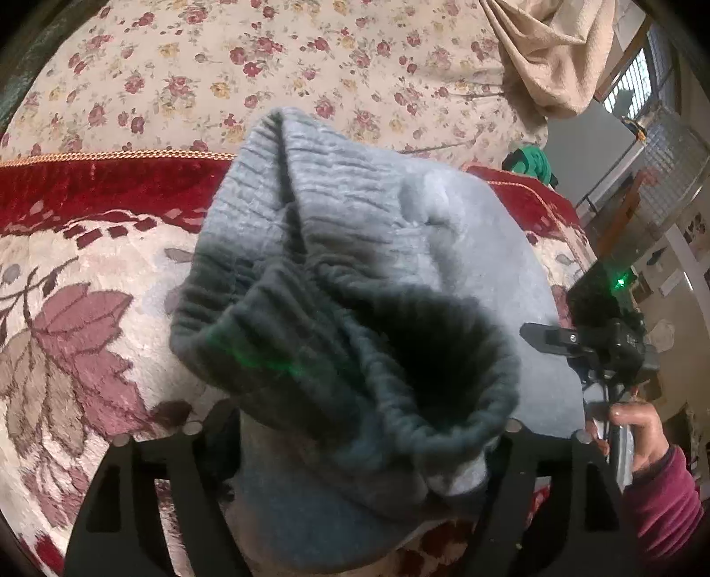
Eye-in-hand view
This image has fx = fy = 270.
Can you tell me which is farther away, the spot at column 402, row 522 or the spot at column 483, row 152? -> the spot at column 483, row 152
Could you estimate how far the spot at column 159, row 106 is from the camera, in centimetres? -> 19.6 centimetres
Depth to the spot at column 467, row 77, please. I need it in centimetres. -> 36.7 centimetres
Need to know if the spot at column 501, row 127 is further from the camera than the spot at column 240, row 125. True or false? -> true
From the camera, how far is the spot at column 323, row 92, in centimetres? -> 28.6 centimetres
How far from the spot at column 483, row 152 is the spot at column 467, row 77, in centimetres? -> 16.4 centimetres
